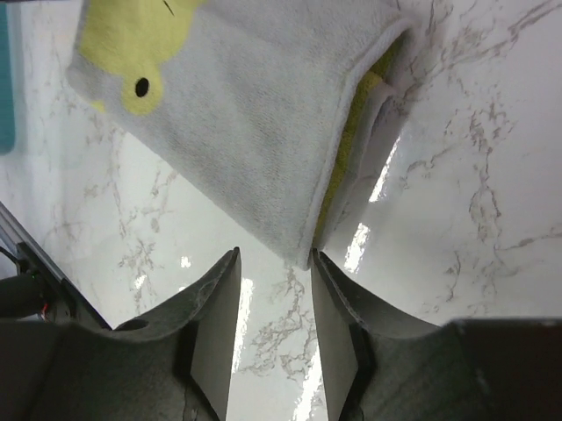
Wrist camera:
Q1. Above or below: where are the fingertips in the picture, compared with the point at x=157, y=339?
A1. In the picture, the fingertips are above the point at x=157, y=339.

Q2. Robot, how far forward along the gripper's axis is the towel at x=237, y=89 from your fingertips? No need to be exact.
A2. Roughly 10 cm.

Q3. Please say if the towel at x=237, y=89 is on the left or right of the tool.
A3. From what I can see, left.

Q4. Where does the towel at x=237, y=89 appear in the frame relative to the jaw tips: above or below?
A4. The towel at x=237, y=89 appears above the jaw tips in the frame.

